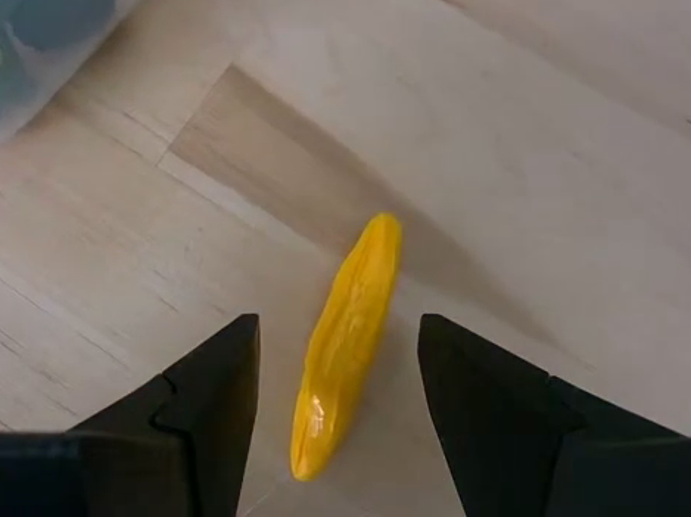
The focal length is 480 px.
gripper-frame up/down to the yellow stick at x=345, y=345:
Down by 0.1 inches
